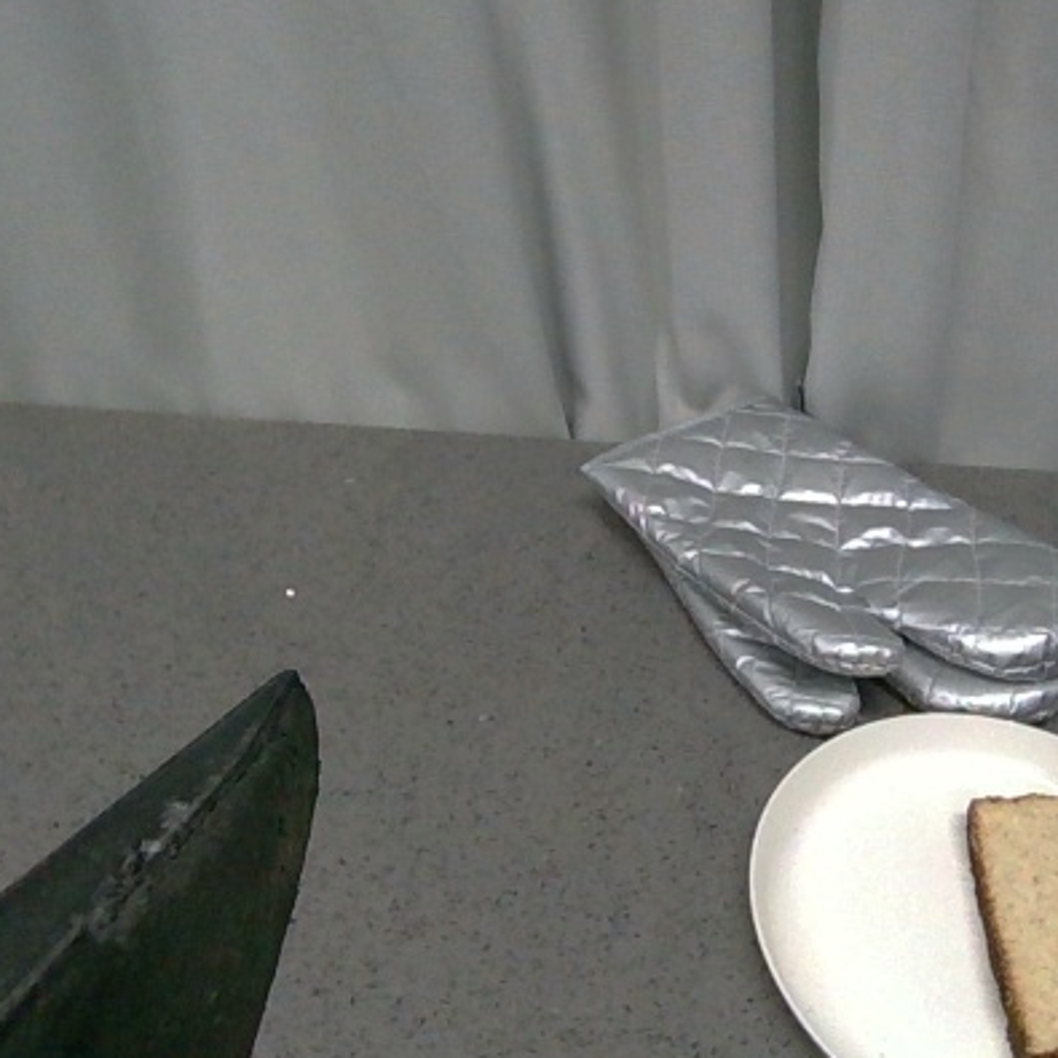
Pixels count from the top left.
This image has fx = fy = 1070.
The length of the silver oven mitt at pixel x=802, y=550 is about 10.8 inches.
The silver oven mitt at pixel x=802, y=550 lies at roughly 21.9 inches from the camera.
